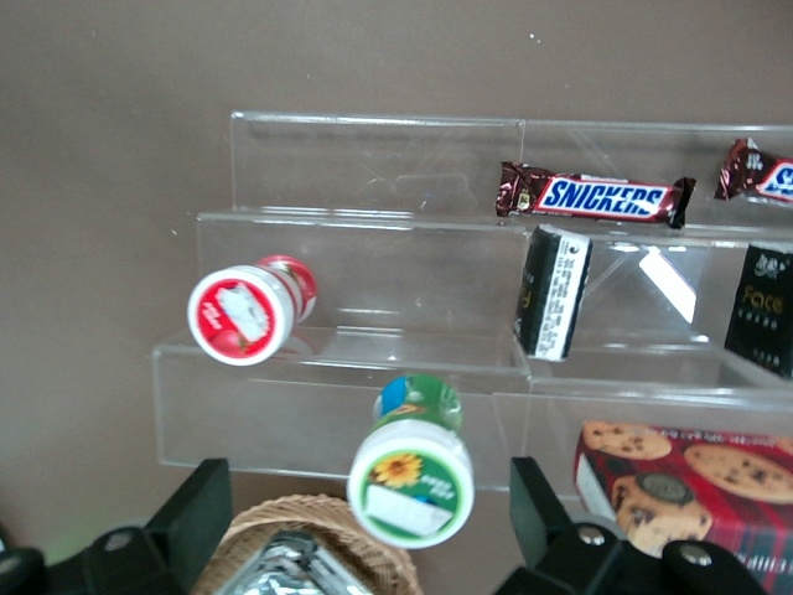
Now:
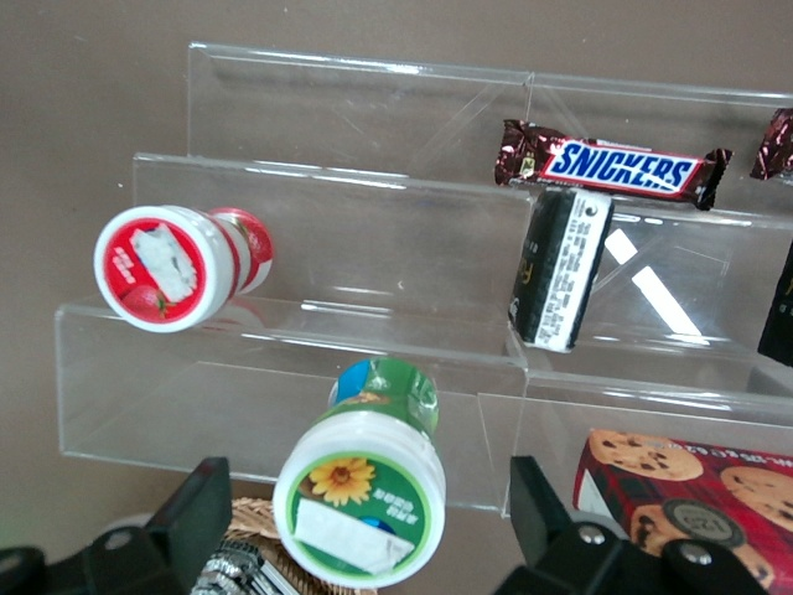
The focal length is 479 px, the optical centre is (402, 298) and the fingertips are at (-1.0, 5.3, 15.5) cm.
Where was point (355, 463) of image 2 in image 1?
[407, 458]
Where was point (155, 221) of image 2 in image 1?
[234, 281]
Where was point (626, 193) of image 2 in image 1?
[608, 219]
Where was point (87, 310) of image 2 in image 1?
[177, 349]
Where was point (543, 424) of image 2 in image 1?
[547, 416]
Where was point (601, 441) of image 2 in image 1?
[592, 431]
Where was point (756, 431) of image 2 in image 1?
[721, 415]
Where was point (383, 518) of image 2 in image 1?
[429, 496]
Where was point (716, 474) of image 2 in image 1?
[681, 451]
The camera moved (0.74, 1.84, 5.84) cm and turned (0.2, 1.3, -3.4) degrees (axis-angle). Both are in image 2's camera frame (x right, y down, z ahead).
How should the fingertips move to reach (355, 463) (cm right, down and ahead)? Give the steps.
In image 1: (407, 458)
Lens distortion: small
Corrected for the turn = (407, 458) rotated by (-0.2, -1.3, 3.4) degrees = (387, 460)
Disparity in x = 387 − 355 = 32 px
Pixels from centre = 387 − 402 = -15 px
Depth = (focal length × move right − pixels from centre × move ahead) ÷ disparity = (479 × 0.74 − (-15) × 5.84) ÷ 32 = (354.46 − (-87.6)) ÷ 32 = 442.06 ÷ 32 = 13.8 cm
Right of the camera = (x − centre x) × depth ÷ focal length = (355 − 402) × 13.8 ÷ 479 = -1.4 cm
Down from the camera = (y − centre y) × depth ÷ focal length = (463 − 298) × 13.8 ÷ 479 = 4.8 cm
From the fingertips = (right, down, depth) − fingertips = (-1.4, 4.8, 13.8) − (-1.0, 5.3, 15.5) = (-0.4, -0.5, -1.7) cm
Would the fingertips close on that exact spot? yes
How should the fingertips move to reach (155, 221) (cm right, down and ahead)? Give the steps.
In image 1: (234, 281)
Lens distortion: small
Corrected for the turn = (234, 281) rotated by (-0.2, -1.3, 3.4) degrees = (223, 272)
Disparity in x = 223 − 155 = 68 px
Pixels from centre = 223 − 402 = -179 px
Depth = (focal length × move right − pixels from centre × move ahead) ÷ disparity = (479 × 0.74 − (-179) × 5.84) ÷ 68 = (354.46 − (-1045.36)) ÷ 68 = 1399.82 ÷ 68 = 20.6 cm
Right of the camera = (x − centre x) × depth ÷ focal length = (155 − 402) × 20.6 ÷ 479 = -10.6 cm
Down from the camera = (y − centre y) × depth ÷ focal length = (221 − 298) × 20.6 ÷ 479 = -3.3 cm
From the fingertips = (right, down, depth) − fingertips = (-10.6, -3.3, 20.6) − (-1.0, 5.3, 15.5) = (-9.6, -8.6, 5.1) cm
Would the fingertips close on that exact spot? no
